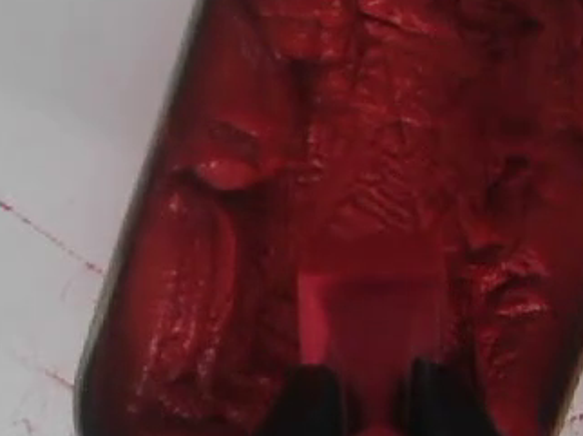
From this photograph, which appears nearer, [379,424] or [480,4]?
[379,424]

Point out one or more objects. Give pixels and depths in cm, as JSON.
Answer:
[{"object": "red stamp", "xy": [368, 331], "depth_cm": 11.6}, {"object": "open ink tin", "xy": [401, 71], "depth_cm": 16.0}]

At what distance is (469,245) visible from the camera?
0.165 meters

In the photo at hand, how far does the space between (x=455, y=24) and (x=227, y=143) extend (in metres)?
0.047

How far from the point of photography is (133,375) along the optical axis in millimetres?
164

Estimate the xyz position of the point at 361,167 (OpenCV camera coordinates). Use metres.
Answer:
(0.013, -0.009, 0.163)

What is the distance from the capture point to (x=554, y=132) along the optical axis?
0.532 ft

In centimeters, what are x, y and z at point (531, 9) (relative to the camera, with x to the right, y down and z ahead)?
(4.4, -3.8, 15.9)

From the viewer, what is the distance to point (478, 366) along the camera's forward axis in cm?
16.8

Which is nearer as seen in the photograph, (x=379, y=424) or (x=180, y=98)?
(x=379, y=424)

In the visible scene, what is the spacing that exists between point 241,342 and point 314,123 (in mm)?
42

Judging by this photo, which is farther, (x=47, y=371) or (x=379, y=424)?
(x=47, y=371)

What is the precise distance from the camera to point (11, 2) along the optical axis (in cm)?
16.8

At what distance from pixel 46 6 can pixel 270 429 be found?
0.339 ft

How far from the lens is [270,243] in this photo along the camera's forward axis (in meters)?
0.163

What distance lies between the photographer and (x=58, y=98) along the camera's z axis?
0.170 meters

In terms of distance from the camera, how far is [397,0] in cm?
15.9

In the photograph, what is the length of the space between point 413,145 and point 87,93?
62 mm
